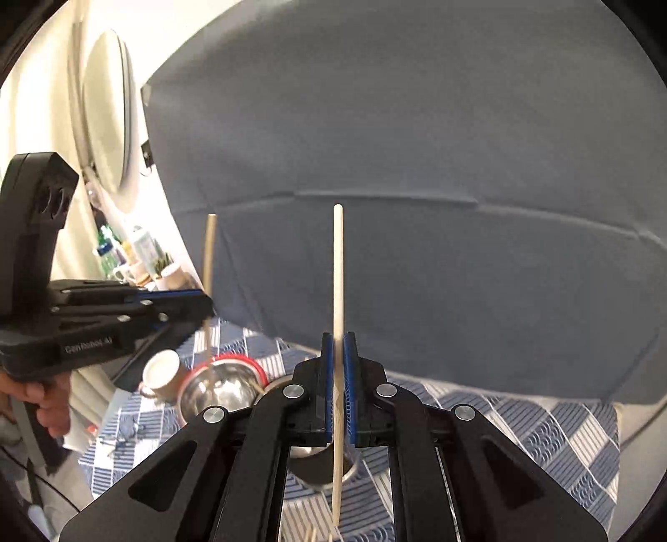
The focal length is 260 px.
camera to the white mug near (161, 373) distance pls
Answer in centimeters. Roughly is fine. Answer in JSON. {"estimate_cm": 41}
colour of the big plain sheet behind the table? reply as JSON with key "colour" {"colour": "dark grey"}
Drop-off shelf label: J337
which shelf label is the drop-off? The drop-off shelf label is J337.
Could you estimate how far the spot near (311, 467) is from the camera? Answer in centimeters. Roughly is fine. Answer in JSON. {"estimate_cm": 28}
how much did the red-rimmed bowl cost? Can't tell from a photo.
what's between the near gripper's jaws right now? A thin, pale wooden stick held upright.
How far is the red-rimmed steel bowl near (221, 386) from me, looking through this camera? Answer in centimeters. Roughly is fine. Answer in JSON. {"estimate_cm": 43}
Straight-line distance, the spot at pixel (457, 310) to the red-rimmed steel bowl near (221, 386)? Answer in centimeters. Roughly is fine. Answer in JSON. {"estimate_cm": 43}
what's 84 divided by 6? It's 14.
